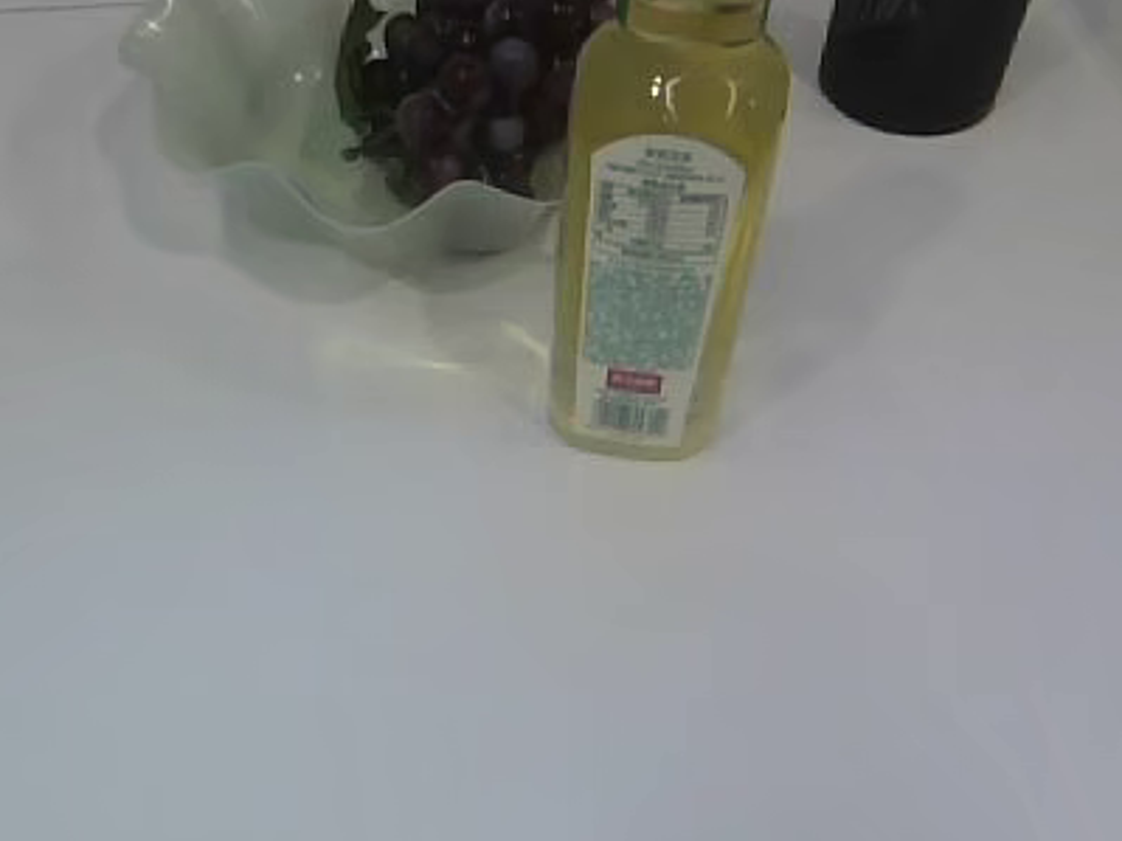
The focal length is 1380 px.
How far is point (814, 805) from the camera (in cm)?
39.1
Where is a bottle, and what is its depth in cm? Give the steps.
Position in the image: (681, 99)
Edges: (566, 204), (762, 222)
Apparent size = √((762 - 566)² + (222 - 204)²) = 197 px
Actual size ≈ 5.6 cm
Distance = focal length × actual size / apparent size = 1380 × 5.6 / 197 = 39.2 cm
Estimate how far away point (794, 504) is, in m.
0.46
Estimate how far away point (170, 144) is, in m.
0.51
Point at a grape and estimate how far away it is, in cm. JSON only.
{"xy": [513, 57], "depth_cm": 47.2}
